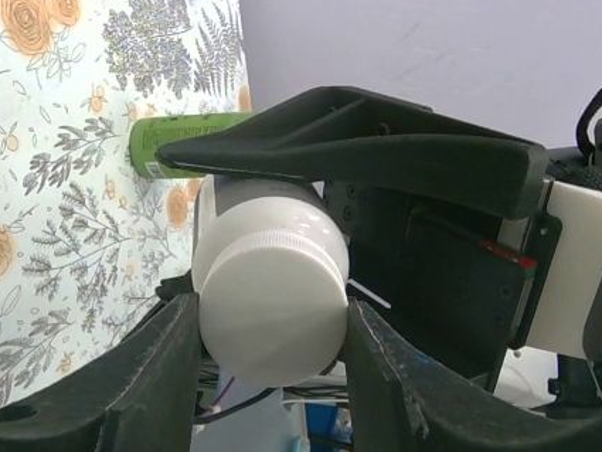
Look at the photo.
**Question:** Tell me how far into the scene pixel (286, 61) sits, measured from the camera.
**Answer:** 70.5 cm.

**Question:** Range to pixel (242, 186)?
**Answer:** 18.0 cm.

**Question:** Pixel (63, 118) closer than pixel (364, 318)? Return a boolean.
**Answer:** False

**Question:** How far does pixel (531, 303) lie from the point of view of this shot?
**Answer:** 18.7 cm.

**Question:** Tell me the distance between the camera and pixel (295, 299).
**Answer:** 14.1 cm.

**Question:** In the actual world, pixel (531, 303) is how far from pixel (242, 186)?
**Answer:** 10.3 cm.

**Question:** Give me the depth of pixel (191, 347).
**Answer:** 13.1 cm.

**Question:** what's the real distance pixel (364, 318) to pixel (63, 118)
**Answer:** 30.1 cm.

